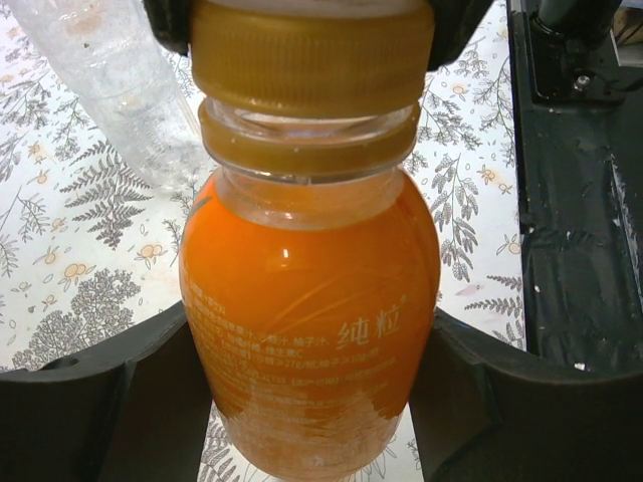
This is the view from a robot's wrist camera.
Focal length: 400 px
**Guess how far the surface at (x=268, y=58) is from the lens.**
2 inches

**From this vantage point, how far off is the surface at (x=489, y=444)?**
3 inches

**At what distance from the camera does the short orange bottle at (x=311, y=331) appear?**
3 inches

